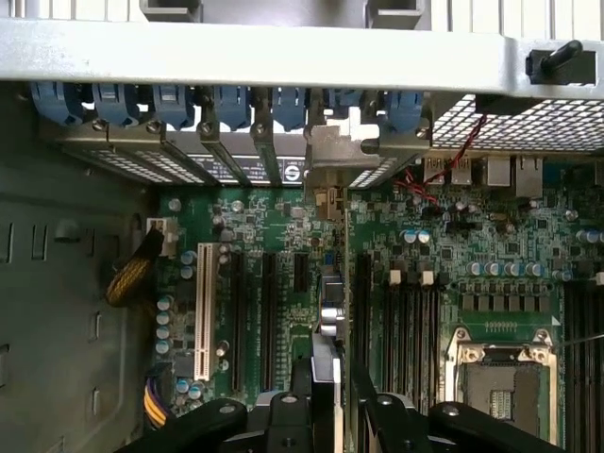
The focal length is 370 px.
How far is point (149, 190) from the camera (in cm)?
24.5
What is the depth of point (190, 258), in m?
0.240
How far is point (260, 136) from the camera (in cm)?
14.0
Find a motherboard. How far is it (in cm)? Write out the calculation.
Location: (462, 269)
Opposite edges: (158, 305), (563, 305)
Size in the image = 563 - 158 = 405 px
Physical size ~ 27.1 cm
Distance = focal length * physical size / size in the image = 370 * 27.1 / 405 = 24.8 cm
